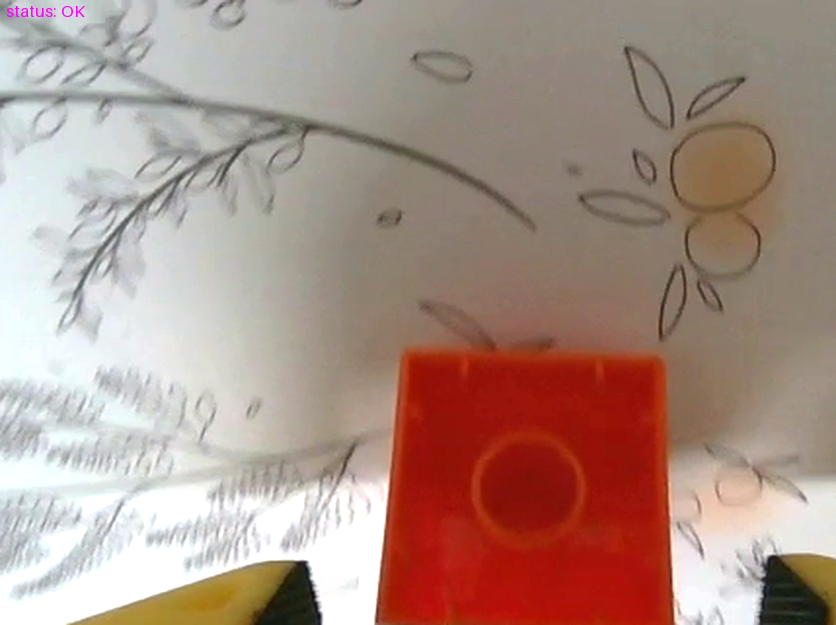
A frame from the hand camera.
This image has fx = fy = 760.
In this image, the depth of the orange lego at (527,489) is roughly 8.6 cm.
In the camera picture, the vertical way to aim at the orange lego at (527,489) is up.
